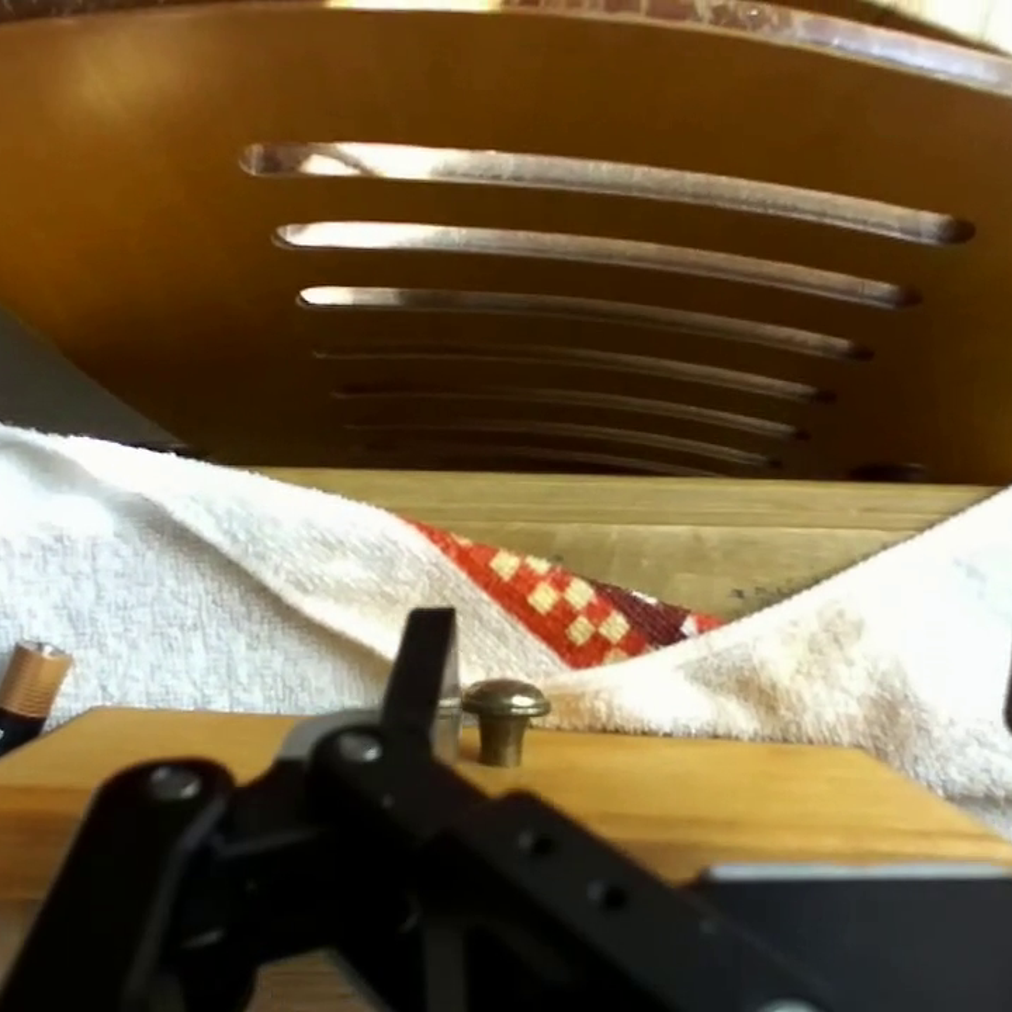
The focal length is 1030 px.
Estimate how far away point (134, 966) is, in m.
0.083
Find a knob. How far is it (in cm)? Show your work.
Location: (506, 700)
Edges: (506, 679), (506, 766)
Size in pixels = 766 - 679 = 87 px
Physical size: about 2.0 cm
Distance from the camera = focal length * physical size / size in pixels = 1030 * 2.0 / 87 = 23.7 cm
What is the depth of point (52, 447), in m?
0.270
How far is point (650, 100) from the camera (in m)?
0.272
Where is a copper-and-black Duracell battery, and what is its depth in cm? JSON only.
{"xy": [38, 665], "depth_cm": 26.0}
